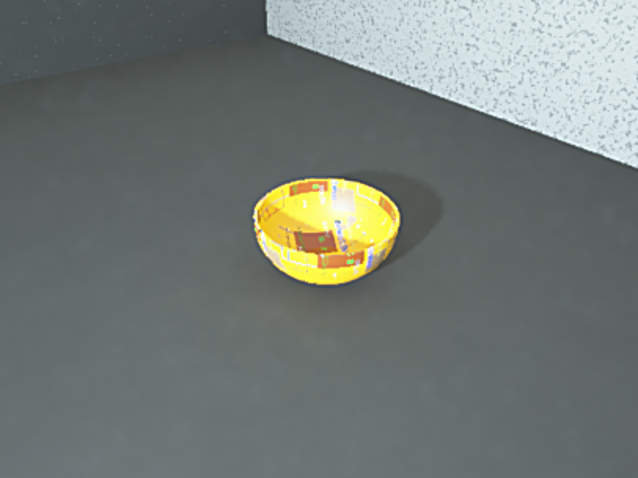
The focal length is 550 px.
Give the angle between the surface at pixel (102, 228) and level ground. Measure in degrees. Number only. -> 0
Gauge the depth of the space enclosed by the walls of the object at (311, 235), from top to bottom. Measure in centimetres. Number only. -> 7
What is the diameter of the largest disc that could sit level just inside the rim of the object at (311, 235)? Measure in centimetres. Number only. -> 16
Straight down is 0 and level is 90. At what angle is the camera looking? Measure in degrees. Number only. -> 55
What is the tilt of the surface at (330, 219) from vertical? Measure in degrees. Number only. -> 41
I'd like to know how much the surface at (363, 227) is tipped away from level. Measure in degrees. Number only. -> 50
